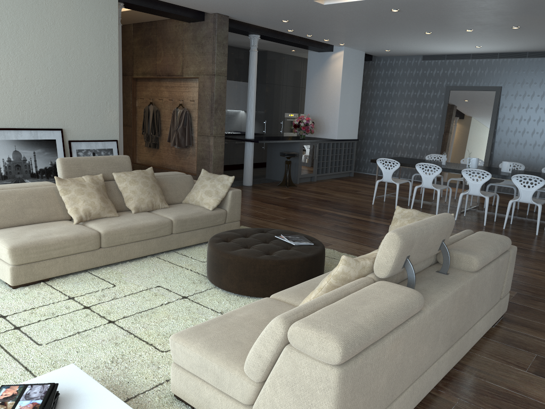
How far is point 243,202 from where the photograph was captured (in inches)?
307

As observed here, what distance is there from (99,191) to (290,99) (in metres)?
9.04

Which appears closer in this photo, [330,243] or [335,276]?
[335,276]

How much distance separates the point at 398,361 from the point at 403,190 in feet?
27.1

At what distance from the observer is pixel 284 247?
4102 millimetres

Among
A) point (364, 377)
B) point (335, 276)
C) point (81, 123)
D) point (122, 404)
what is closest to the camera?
point (364, 377)

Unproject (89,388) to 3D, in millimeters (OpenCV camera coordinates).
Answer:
(-858, 861, 2209)

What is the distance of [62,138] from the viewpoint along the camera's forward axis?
5.97 m

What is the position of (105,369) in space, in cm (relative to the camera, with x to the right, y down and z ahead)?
(-95, 93, 267)

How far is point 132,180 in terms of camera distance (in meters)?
4.93

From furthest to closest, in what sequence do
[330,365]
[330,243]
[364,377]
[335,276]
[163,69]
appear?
1. [163,69]
2. [330,243]
3. [335,276]
4. [364,377]
5. [330,365]

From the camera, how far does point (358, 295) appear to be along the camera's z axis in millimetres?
2169

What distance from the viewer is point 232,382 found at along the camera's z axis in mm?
2104

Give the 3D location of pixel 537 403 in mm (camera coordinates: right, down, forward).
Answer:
(1466, 1100, 2612)

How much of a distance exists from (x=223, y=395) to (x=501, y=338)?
7.29ft

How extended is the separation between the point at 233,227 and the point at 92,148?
235cm

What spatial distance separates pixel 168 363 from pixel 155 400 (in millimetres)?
349

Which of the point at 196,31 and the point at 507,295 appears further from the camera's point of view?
the point at 196,31

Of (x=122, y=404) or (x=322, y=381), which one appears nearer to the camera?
(x=322, y=381)

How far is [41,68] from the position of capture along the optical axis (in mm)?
5684

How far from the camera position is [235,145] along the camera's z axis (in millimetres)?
11623

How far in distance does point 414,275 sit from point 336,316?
2.38 ft

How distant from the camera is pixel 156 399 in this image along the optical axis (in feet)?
7.95
